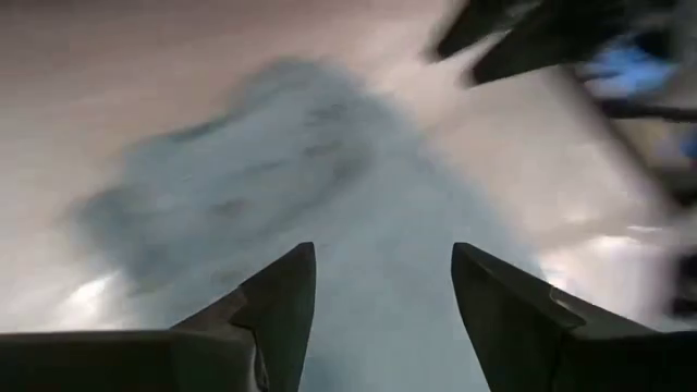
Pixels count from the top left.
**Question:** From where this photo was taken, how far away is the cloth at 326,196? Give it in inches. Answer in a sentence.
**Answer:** The cloth at 326,196 has a depth from the camera of 11.8 inches.

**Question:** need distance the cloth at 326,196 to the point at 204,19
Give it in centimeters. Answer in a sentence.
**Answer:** The cloth at 326,196 and the point at 204,19 sit about 18.9 centimeters from each other.

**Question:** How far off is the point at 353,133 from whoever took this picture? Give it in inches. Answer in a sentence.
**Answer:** Seen from the camera, the point at 353,133 lies at a depth of 13.4 inches.

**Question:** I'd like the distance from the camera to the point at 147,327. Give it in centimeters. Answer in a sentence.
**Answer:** The distance between the lens and the point at 147,327 is 20.8 centimeters.

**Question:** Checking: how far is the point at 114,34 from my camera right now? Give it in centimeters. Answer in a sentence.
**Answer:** The camera is separated from the point at 114,34 by 26.1 centimeters.

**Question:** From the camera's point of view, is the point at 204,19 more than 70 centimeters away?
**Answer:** no

